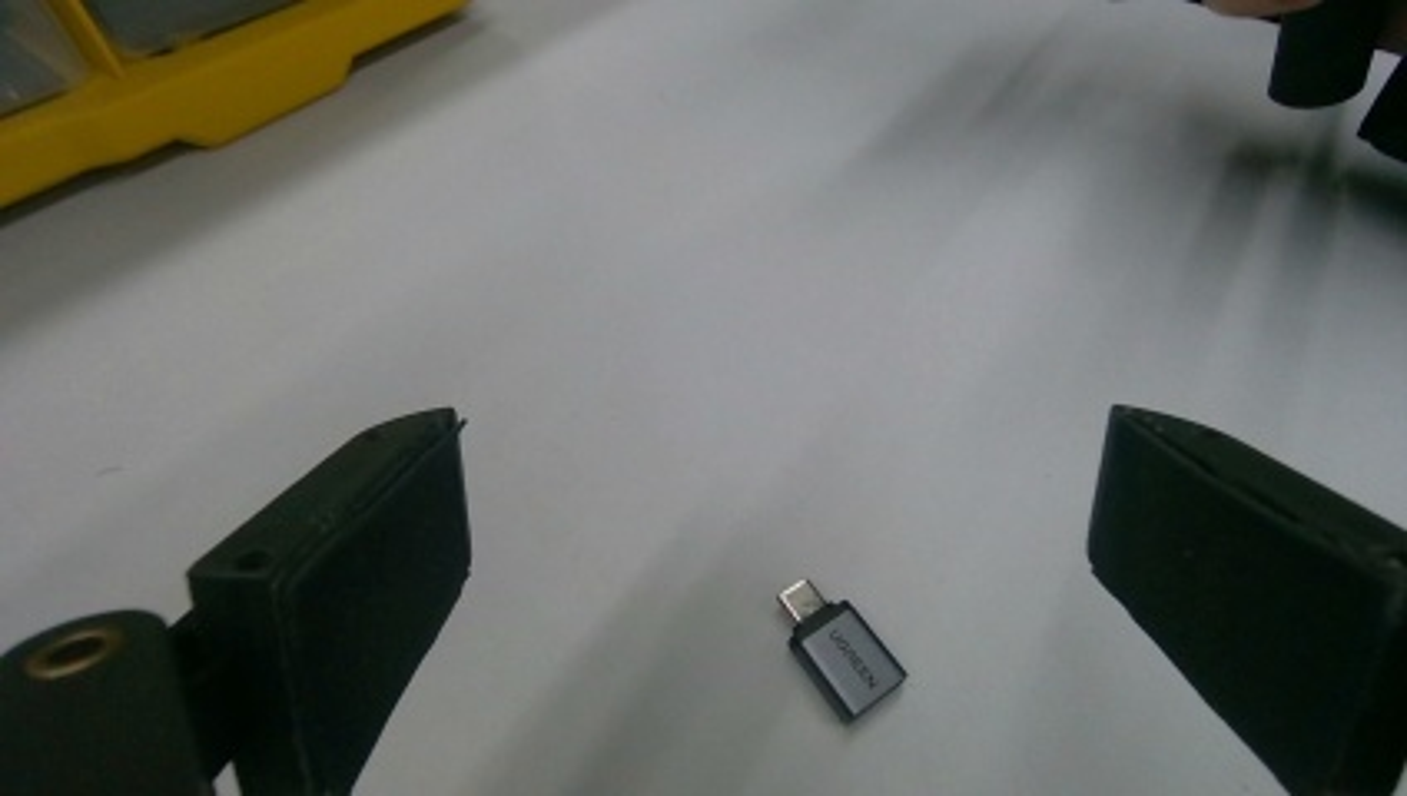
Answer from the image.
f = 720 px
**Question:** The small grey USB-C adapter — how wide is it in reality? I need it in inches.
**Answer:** 0.6 inches.

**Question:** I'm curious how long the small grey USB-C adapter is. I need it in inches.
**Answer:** 1.1 inches.

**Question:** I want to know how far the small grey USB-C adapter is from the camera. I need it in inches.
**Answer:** 5.4 inches.

